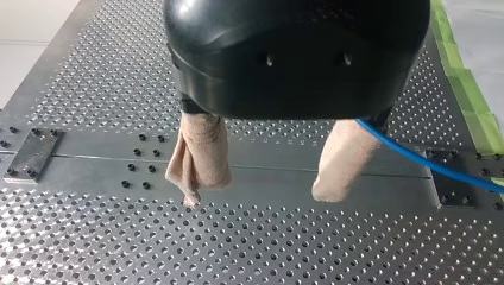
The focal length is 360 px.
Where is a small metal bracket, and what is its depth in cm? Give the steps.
Pixel: (25, 170)
Opposite edges: (19, 182), (49, 129)
Span in pixels = √((49 - 19)² + (182 - 129)²) = 61 px
True span ≈ 9.7 cm
Depth = focal length × true span / span in pixels = 360 × 9.7 / 61 = 57.2 cm
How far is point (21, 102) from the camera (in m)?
0.628
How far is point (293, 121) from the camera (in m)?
0.606
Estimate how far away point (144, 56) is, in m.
0.713
